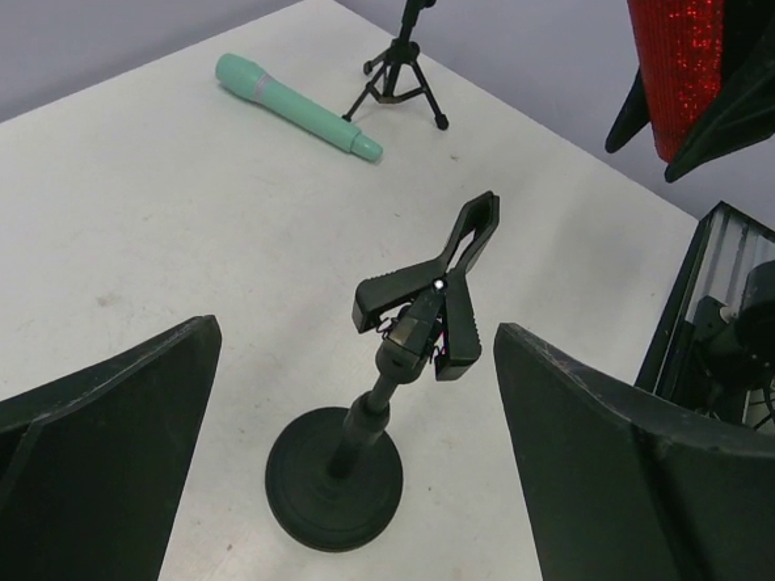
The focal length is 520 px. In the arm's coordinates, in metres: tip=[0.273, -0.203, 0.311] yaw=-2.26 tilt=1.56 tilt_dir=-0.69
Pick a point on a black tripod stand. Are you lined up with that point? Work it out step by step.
Black tripod stand: pixel (335, 470)
Going straight down, the gripper lands at: (279, 543)
Error right in the image: about 0.034 m
Error up in the image: about 0.046 m
Image right, in the arm's axes = (cos(yaw), sin(yaw)) = (cos(-2.26), sin(-2.26)) = (-0.636, -0.772)
Image up, in the arm's axes = (-sin(yaw), cos(yaw)) = (0.772, -0.636)
Move = error right * image right + error up * image up = 0.034 * (-0.636, -0.772) + 0.046 * (0.772, -0.636) = (0.014, -0.056) m
Goal = tip + move = (0.273, -0.203) + (0.014, -0.056) = (0.287, -0.259) m
Distance to move = sqrt(0.014^2 + (-0.056)^2) = 0.058 m
Lined up (within 0.02 m)? 0.058 >= 0.02, so no
